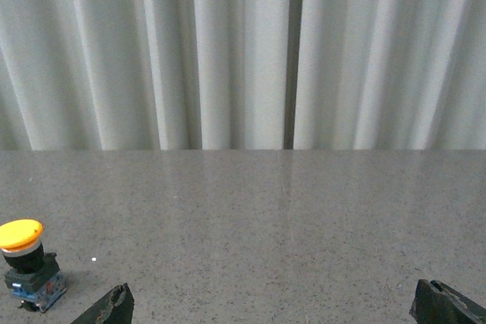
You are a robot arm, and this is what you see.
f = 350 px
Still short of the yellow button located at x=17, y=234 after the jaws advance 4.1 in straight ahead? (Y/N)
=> Y
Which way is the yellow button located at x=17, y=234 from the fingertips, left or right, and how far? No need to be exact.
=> About 19 cm left.
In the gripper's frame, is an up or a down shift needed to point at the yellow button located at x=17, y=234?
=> Move down.
